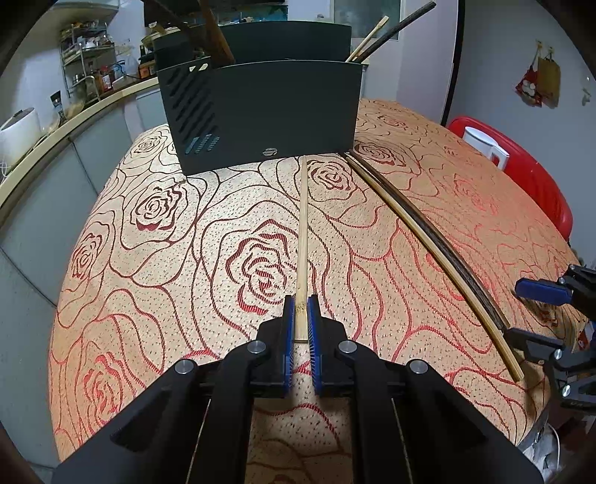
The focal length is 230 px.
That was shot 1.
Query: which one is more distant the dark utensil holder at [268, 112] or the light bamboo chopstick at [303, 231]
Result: dark utensil holder
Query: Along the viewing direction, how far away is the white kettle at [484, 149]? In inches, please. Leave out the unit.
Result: 19.6
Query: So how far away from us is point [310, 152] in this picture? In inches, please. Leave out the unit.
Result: 10.0
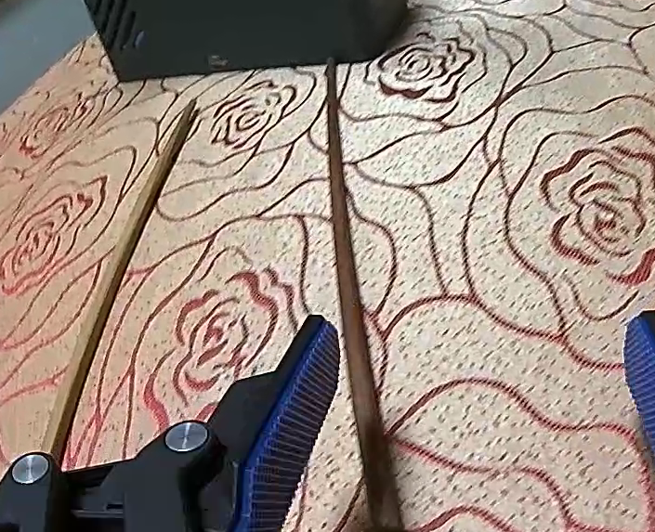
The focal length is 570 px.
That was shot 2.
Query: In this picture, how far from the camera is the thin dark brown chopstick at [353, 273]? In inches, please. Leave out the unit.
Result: 7.5
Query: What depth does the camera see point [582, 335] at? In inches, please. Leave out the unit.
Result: 5.9
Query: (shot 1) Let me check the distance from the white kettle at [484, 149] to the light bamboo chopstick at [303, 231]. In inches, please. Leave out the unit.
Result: 28.9
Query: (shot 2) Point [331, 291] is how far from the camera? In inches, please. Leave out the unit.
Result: 7.5
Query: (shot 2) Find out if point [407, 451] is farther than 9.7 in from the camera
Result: no
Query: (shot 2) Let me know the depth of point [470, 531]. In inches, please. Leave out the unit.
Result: 4.9
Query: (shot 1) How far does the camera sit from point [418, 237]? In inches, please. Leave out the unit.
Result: 6.6
